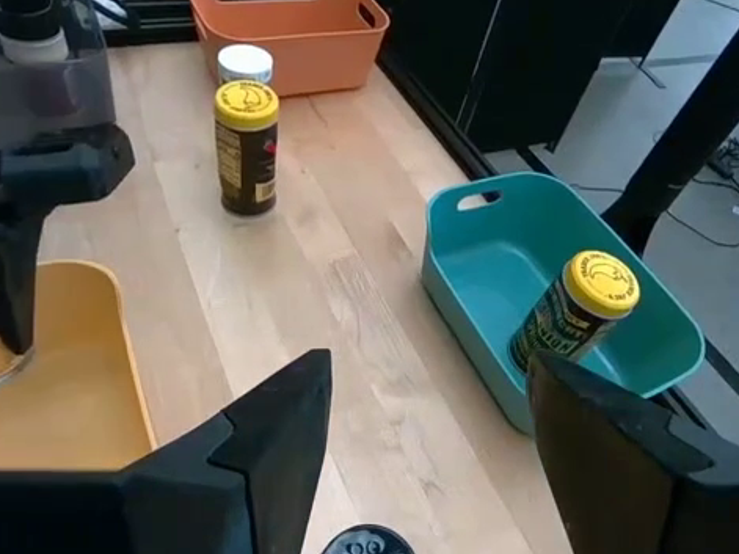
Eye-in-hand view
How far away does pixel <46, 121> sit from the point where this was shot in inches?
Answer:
18.0 inches
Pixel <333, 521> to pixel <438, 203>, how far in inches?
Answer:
9.4 inches
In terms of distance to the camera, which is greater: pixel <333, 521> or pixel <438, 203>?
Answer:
pixel <438, 203>
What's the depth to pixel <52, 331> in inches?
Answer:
12.9 inches
